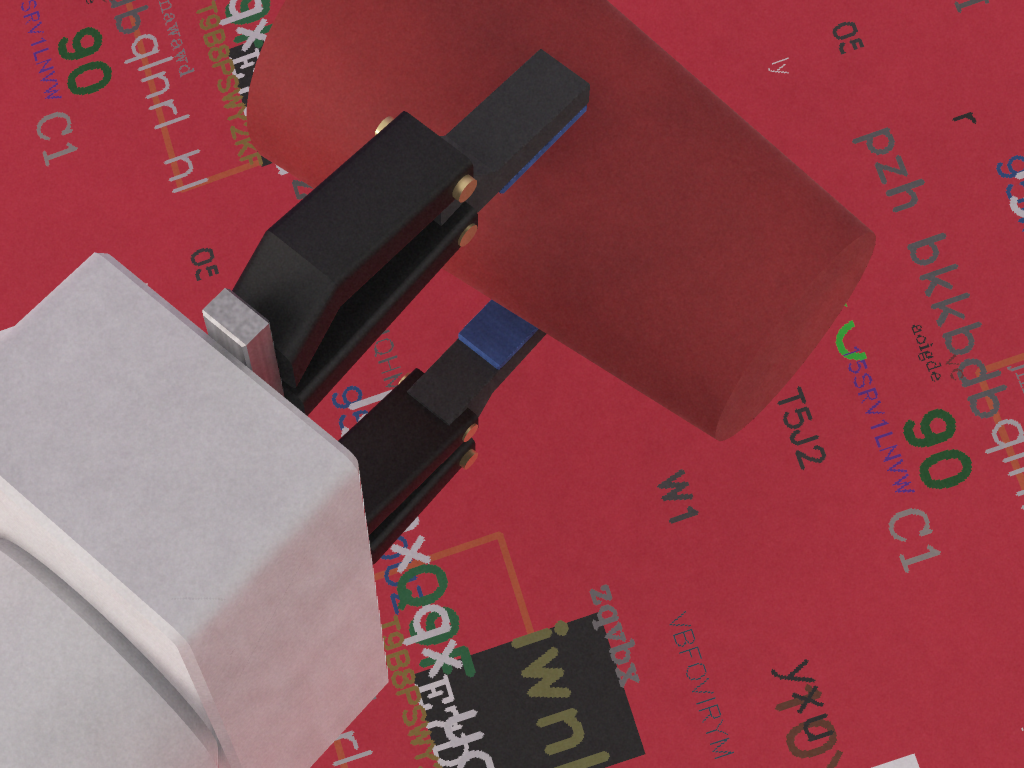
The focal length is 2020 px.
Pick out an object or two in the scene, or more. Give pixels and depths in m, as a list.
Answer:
- cup (609, 210): 0.367 m

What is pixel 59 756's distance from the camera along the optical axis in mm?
323

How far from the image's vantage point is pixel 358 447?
16.24 inches

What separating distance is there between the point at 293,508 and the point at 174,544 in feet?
0.061

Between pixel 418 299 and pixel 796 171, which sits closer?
pixel 796 171

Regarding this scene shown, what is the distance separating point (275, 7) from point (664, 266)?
8.55 inches

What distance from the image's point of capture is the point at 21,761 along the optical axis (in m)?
0.321

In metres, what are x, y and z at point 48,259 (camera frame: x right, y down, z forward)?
(-0.123, -0.033, 0.536)

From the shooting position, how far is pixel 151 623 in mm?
299

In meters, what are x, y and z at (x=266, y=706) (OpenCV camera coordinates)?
(-0.043, 0.056, 0.351)

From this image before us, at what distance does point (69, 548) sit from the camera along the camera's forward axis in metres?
0.303

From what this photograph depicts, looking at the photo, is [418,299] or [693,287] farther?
[418,299]

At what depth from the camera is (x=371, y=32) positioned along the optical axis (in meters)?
0.377

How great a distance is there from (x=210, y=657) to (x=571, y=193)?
0.113 m

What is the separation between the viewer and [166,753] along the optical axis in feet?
1.095

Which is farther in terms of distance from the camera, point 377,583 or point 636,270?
point 377,583

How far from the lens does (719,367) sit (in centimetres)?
36.6

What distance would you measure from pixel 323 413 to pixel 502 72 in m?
0.162
